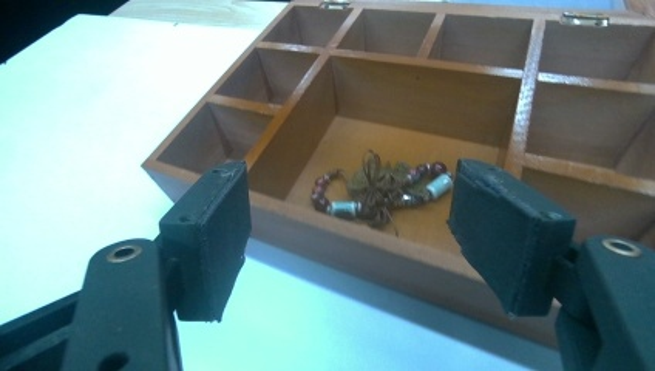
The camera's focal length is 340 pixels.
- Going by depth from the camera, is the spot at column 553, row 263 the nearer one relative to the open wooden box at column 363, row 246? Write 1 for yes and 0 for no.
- 1
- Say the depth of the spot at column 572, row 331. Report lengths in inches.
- 2.5 in
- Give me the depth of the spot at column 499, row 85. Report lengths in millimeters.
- 196 mm
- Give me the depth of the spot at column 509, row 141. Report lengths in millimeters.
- 168 mm
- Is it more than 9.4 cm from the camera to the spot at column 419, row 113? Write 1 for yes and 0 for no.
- 1
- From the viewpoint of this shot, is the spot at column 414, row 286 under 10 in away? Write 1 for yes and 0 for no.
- 1
